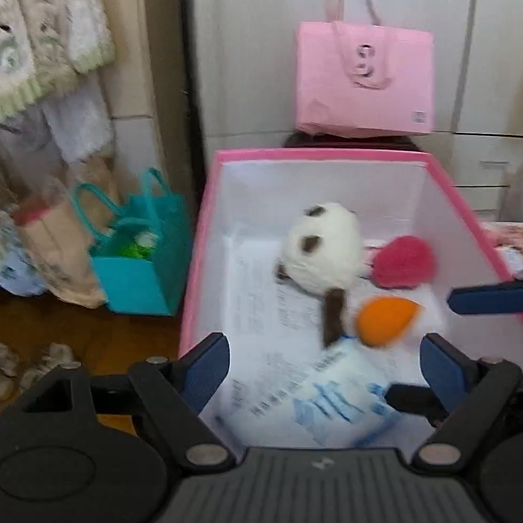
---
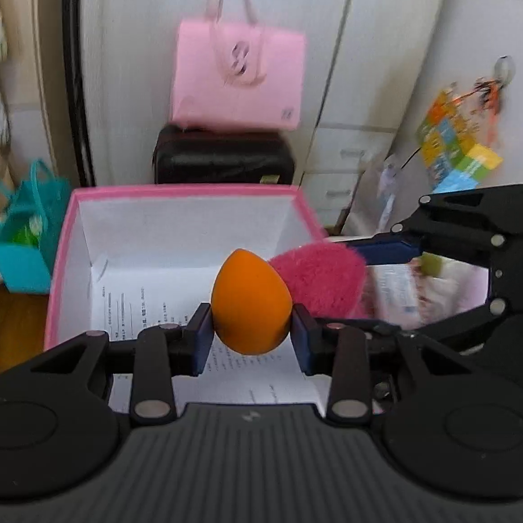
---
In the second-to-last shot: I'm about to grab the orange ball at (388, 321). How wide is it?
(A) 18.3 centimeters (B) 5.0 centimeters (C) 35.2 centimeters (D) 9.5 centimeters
(B)
